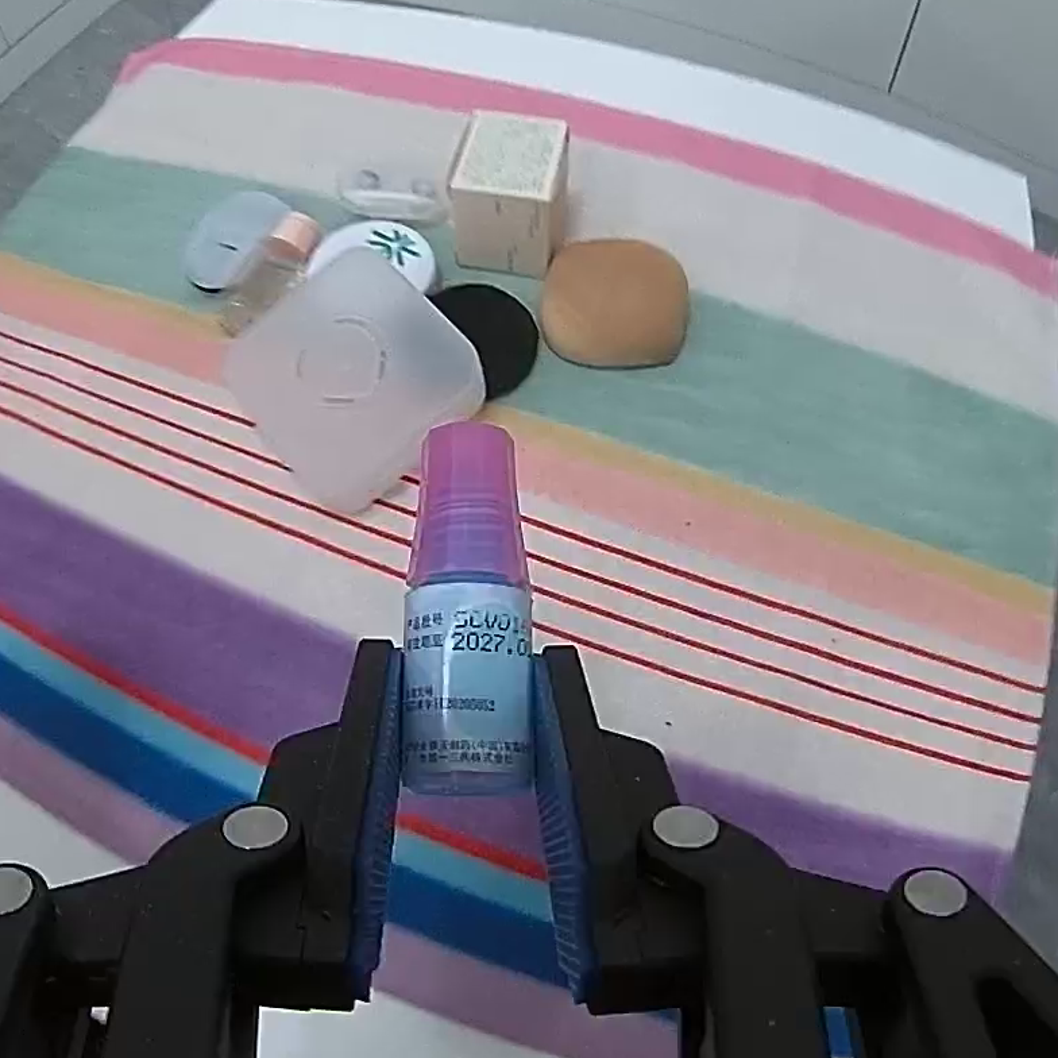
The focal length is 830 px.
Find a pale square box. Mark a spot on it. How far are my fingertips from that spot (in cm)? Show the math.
Where the fingertips would meet: pixel (461, 683), depth ≈ 12.9 cm
Pale square box: pixel (509, 193), depth ≈ 31.7 cm
Ahead = object depth - fingertip depth = 31.7 - 12.9 = 18.8 cm
Right of the fingertips ≈ 2.1 cm
Down from the fingertips ≈ -13.9 cm
Distance = √(ahead² + right² + down²) = √(18.8² + 2.1² + (-13.9)²) = 23.5 cm
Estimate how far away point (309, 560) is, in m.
0.303
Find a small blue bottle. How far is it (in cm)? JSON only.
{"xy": [466, 645], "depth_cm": 11.0}
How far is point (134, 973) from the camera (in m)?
0.054
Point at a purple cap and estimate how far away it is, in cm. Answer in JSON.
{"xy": [468, 477], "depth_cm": 12.7}
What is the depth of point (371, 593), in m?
0.296
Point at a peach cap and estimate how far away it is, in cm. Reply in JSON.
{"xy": [296, 232], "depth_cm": 35.4}
